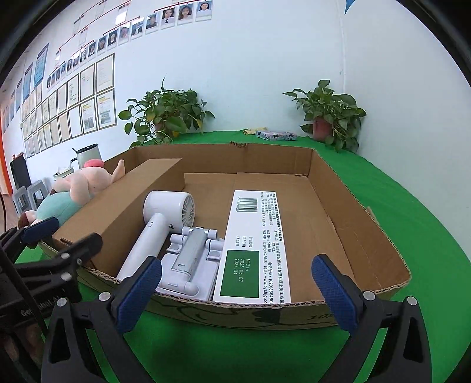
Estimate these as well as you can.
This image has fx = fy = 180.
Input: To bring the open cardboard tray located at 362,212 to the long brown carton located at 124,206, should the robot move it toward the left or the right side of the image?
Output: left
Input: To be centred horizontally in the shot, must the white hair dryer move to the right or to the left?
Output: right
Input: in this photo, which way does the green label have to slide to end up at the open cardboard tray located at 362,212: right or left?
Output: right
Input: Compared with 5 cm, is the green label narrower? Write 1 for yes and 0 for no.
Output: 1
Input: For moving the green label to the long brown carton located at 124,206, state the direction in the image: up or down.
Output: up
